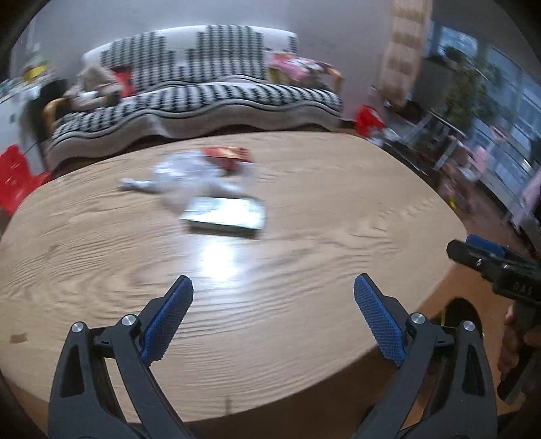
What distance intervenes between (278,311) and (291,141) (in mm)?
435

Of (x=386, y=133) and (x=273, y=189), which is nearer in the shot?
(x=273, y=189)

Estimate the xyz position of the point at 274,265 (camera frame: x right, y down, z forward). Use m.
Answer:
(0.004, 0.057, 0.247)

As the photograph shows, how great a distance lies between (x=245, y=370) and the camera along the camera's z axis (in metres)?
0.156

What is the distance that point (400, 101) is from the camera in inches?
70.50

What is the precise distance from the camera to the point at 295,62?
1.020 m

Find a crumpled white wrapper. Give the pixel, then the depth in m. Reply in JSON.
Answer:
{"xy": [183, 176], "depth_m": 0.329}

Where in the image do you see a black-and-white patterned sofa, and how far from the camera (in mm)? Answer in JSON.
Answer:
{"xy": [193, 98], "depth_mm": 773}

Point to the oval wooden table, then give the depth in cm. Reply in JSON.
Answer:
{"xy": [304, 209], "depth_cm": 32.8}

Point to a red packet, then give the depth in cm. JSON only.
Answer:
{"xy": [227, 154], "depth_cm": 36.9}

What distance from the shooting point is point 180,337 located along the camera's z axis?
170 millimetres

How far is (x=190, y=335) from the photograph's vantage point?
17.3 cm

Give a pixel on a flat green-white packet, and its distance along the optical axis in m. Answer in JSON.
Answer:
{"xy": [225, 214], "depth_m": 0.283}

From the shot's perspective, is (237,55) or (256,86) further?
(237,55)

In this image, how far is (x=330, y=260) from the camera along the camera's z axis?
0.857 feet

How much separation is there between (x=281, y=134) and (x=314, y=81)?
2.783 ft

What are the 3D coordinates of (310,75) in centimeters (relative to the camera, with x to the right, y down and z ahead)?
(23.6, -86.3, 102.2)

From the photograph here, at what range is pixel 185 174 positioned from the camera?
0.332 metres

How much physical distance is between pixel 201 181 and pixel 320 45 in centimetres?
189.5

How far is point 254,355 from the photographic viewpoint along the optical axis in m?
0.168

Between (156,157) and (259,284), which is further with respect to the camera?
(156,157)

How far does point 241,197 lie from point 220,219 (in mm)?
68
